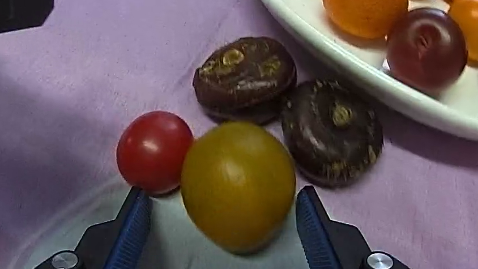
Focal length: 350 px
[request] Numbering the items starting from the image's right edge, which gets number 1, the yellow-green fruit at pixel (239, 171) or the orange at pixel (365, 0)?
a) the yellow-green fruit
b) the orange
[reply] b)
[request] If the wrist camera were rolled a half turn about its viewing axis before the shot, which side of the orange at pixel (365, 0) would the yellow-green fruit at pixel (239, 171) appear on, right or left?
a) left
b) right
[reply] b)
